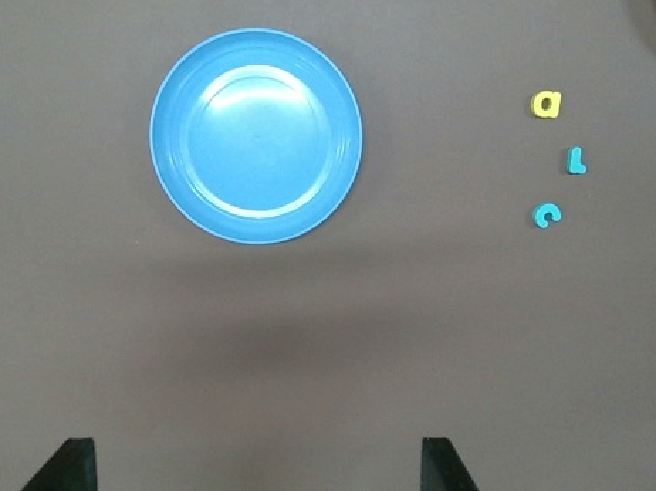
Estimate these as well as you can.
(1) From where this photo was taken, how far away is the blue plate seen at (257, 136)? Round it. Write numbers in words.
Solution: Twenty-one inches.
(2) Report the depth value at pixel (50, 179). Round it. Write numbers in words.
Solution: Twenty-one inches.
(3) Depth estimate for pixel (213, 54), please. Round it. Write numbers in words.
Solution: Twenty inches.
